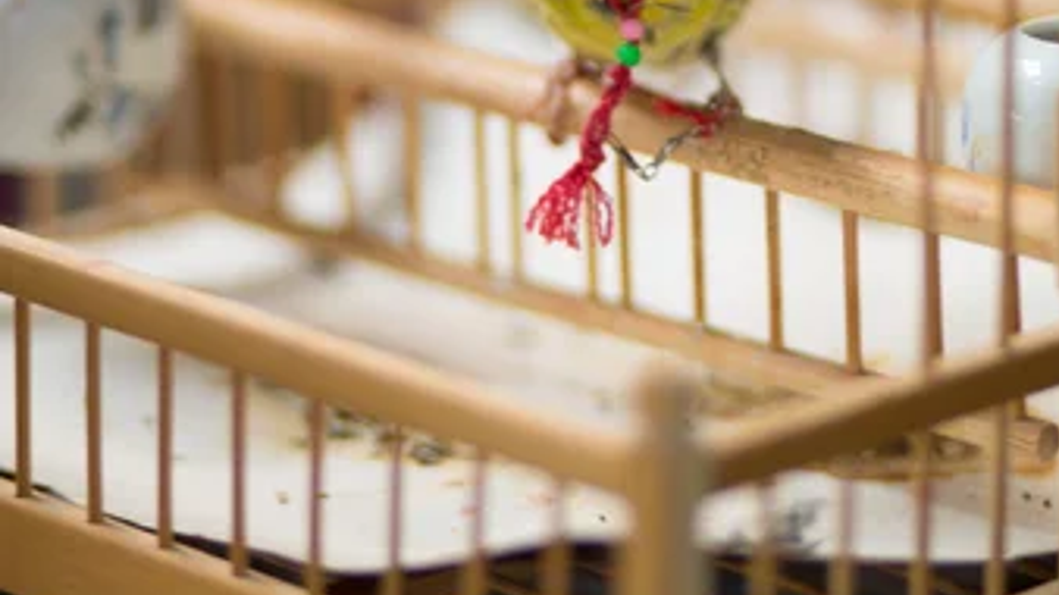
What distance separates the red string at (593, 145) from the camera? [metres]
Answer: I'd estimate 0.993 m.
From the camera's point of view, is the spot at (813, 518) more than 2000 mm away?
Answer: No
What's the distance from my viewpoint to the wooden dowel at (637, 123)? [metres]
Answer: Its depth is about 0.999 m.
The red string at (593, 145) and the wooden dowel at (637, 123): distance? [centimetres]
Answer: I get 1.3 cm.
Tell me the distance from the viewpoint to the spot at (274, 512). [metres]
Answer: It's 0.990 m away.
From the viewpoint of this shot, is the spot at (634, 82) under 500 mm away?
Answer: No
